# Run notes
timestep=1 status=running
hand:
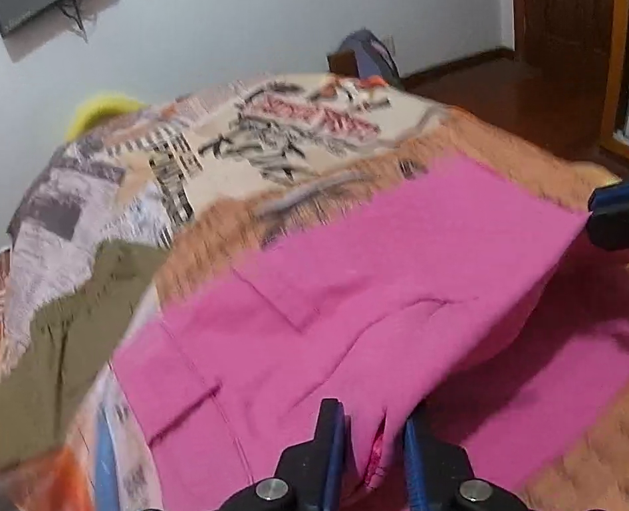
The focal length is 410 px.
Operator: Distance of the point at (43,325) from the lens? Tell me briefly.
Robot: Depth: 42.9 cm.
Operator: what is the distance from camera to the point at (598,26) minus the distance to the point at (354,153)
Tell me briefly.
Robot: The gap is 90.7 cm.
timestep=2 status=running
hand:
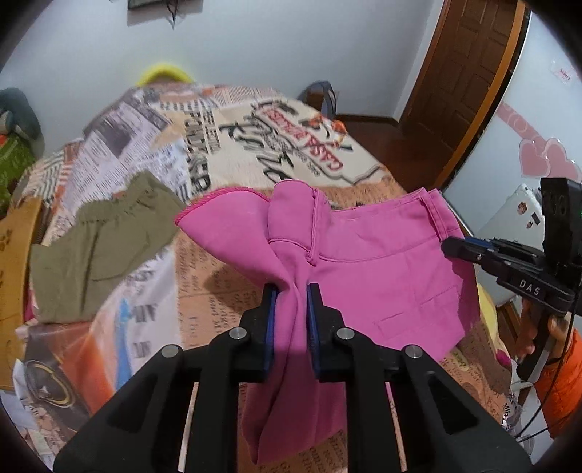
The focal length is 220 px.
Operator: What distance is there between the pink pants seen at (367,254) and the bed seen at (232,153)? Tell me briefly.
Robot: Somewhere around 28.0 cm.
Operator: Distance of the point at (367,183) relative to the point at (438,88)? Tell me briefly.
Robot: About 194.6 cm, straight-line.
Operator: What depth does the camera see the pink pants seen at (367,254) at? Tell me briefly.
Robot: 17.5 cm, roughly.
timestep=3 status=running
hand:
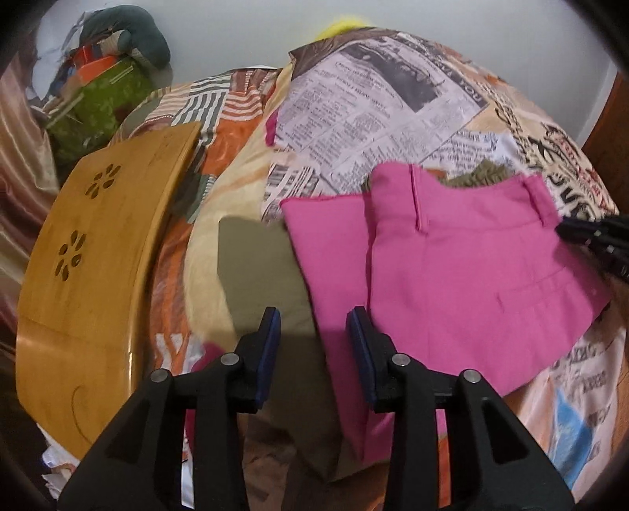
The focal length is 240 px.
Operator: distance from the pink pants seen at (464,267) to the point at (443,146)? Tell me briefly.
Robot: Estimated: 19.3 cm.
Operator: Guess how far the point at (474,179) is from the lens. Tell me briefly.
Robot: 20.5 cm or so.
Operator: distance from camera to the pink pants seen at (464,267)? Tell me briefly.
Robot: It's roughly 12.6 cm from the lens.
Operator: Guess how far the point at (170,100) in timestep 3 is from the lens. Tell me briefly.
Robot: 43.1 cm.
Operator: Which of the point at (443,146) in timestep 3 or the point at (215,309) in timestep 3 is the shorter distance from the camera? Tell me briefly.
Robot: I'd say the point at (215,309) in timestep 3.
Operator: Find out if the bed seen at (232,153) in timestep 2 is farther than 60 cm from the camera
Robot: no
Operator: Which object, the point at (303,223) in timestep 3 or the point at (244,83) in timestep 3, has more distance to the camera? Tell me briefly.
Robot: The point at (244,83) in timestep 3 is further.
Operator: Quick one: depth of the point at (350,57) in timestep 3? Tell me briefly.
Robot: Its depth is about 27.3 cm.
